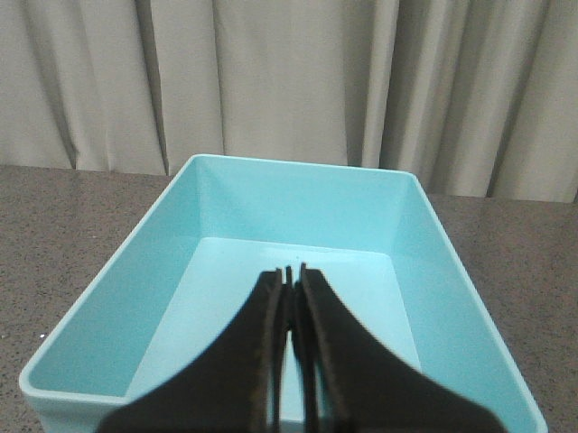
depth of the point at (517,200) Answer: 27.0 in
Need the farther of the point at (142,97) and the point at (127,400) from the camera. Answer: the point at (142,97)
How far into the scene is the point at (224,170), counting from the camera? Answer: 19.1 in
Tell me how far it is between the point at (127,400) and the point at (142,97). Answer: 19.6 in
